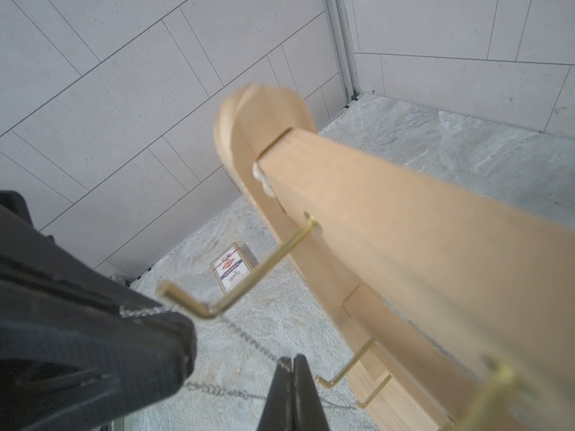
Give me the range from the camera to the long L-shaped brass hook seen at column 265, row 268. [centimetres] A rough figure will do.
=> Its depth is about 7 cm.
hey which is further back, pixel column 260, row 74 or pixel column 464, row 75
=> Pixel column 260, row 74, it's more distant.
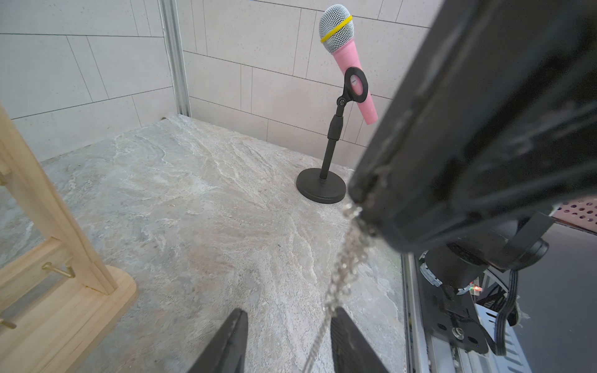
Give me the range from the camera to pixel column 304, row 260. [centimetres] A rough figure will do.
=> Its depth is about 32 cm.
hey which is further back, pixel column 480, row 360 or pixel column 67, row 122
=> Pixel column 67, row 122, it's more distant.
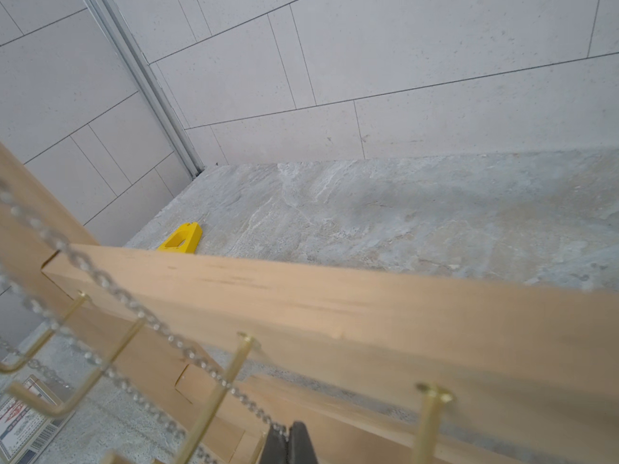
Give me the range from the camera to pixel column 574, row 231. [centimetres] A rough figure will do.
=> Its depth is about 28 cm.
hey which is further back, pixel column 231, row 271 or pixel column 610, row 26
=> Pixel column 610, row 26, it's more distant.
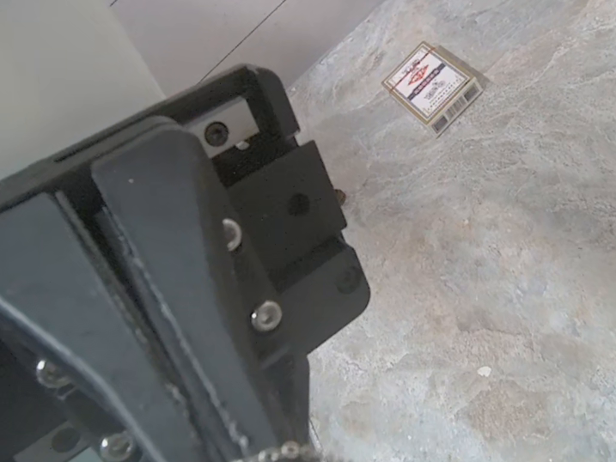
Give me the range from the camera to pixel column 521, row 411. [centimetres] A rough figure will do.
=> Its depth is about 36 cm.
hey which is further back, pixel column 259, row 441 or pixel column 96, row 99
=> Pixel column 96, row 99, it's more distant.
